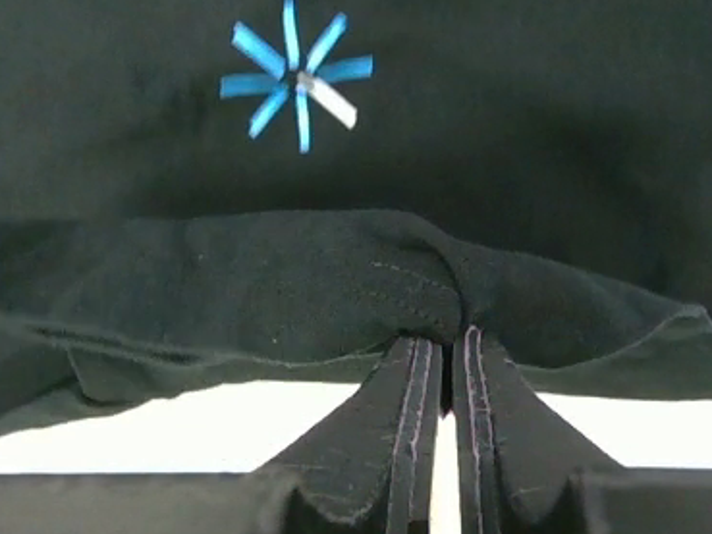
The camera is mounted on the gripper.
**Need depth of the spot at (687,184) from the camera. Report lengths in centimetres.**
27.1 centimetres

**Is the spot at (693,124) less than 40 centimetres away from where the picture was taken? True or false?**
True

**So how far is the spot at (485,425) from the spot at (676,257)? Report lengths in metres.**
0.214 metres

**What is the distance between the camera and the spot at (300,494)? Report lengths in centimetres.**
4.1 centimetres

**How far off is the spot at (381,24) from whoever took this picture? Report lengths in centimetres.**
27.0 centimetres

